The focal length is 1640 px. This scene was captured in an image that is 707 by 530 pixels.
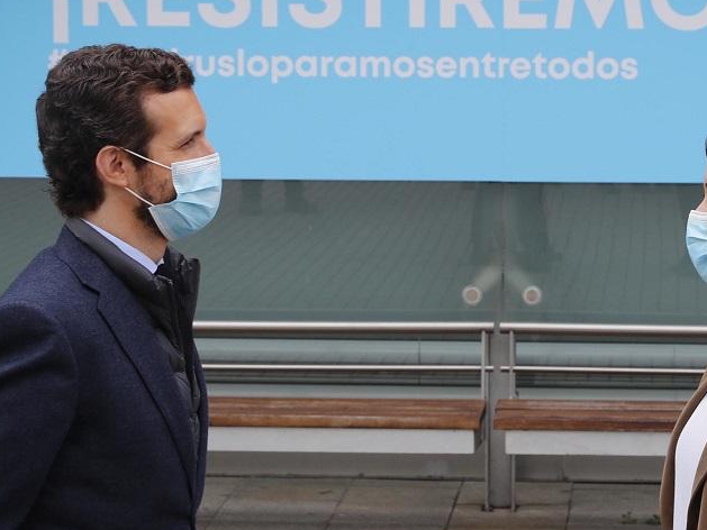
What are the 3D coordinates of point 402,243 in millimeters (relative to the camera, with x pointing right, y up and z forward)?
(236, 105, 7845)

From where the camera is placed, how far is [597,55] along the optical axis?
7.38 m

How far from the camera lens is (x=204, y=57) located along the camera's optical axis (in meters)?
7.60

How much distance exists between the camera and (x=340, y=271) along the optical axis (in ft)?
25.9

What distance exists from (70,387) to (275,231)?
541cm

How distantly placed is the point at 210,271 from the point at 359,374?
88cm

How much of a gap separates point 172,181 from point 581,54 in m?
4.82

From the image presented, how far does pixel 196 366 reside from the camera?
3.02 meters

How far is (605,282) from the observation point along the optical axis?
772cm

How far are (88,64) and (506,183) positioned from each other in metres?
5.11

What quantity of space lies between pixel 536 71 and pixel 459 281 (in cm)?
110

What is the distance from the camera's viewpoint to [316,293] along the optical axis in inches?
312

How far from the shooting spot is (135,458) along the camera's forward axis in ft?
8.64

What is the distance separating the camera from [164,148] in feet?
9.23

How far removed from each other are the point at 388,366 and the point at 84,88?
17.1ft

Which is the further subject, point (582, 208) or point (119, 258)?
point (582, 208)

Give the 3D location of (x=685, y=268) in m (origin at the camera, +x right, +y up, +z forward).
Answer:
(1.56, -0.02, 7.63)

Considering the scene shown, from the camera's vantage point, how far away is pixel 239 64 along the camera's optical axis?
757 centimetres

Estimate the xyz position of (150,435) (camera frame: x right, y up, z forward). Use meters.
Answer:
(-0.32, -0.27, 2.65)

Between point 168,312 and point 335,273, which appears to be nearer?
point 168,312
